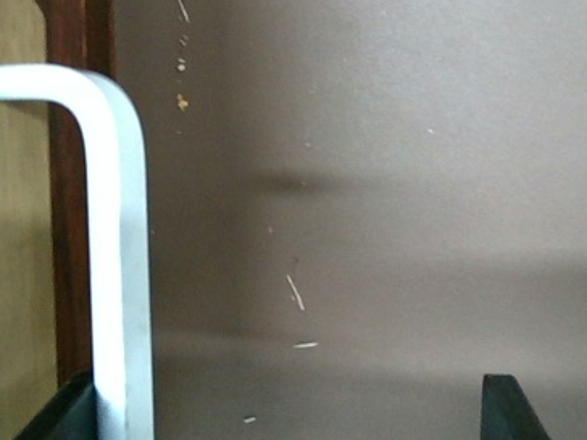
Relative to where the jaws point in the wrist view, the white handle located at column 118, row 290 is 1.4 in up.
Seen from the camera, the white handle located at column 118, row 290 lies at a depth of 5.3 in.
